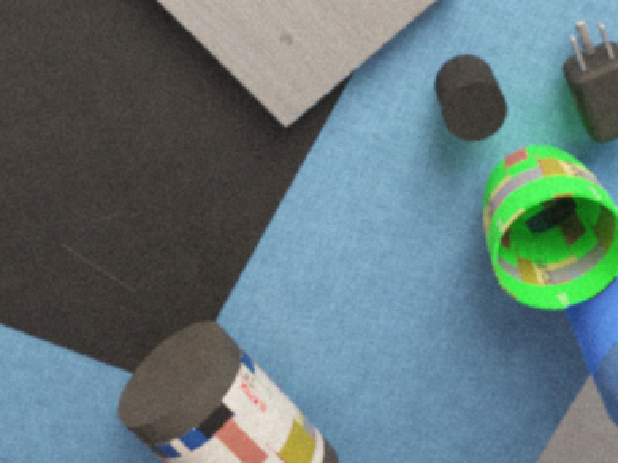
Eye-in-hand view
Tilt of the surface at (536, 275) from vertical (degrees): 3 degrees
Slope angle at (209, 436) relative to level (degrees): 17 degrees
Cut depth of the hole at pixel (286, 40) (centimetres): 0.4 centimeters
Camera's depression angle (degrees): 60 degrees
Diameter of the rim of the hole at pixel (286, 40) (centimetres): 0.5 centimeters
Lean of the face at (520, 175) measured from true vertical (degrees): 4 degrees
